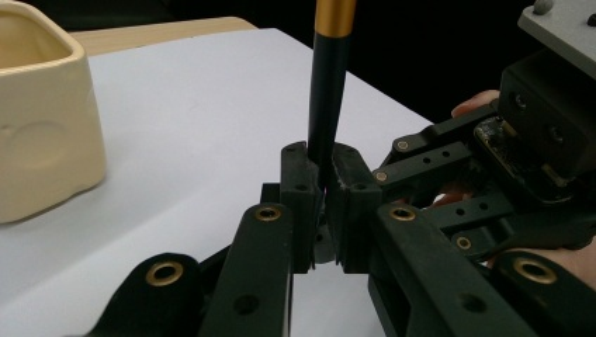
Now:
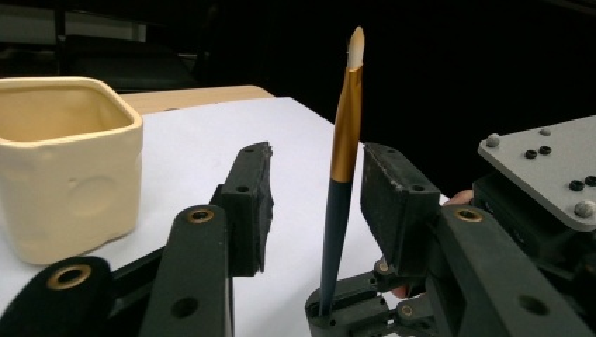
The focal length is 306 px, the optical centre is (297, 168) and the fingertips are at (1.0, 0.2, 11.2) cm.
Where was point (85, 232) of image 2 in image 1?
[44, 186]
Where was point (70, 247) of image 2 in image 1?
[32, 203]
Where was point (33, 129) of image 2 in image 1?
out of view
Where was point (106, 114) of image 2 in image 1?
[44, 46]
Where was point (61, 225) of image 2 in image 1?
[10, 179]
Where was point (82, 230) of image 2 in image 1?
[40, 184]
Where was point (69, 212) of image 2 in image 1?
[15, 165]
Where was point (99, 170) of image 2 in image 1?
[38, 114]
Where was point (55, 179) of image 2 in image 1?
out of view
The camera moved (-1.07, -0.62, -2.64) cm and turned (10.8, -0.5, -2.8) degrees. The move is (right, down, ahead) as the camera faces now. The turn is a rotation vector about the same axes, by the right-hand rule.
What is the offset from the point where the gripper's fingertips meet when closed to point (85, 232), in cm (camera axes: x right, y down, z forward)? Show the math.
Match in image 1: (44, 186)
Lens distortion: small
Without the rotation = (44, 186) rotated by (-10.8, 0.5, 2.8) degrees = (40, 232)
Disparity in x = 40 - 85 = -45 px
Pixels from centre = 40 - 297 = -257 px
Depth = (focal length * move right - pixels from centre * move ahead) / disparity = (306 * (-1.07) - (-257) * (-2.64)) / (-45) = (-327.42 - 678.48) / (-45) = -1005.9 / (-45) = 22.4 cm
Right of the camera: about -15.7 cm
Down from the camera: about 4.7 cm
From the fingertips = (right, down, depth) - fingertips = (-15.7, 4.7, 22.4) - (1.0, 0.2, 11.2) = (-16.7, 4.5, 11.2) cm
Between the fingers? no
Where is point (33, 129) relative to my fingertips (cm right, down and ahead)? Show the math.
Match in image 1: out of view, so can't triangulate
Depth: about 22.5 cm
Right of the camera: about -19.7 cm
Down from the camera: about -2.9 cm
From the fingertips = (right, down, depth) - fingertips = (-19.7, -2.9, 22.5) - (1.0, 0.2, 11.2) = (-20.7, -3.1, 11.3) cm
Between the fingers? no
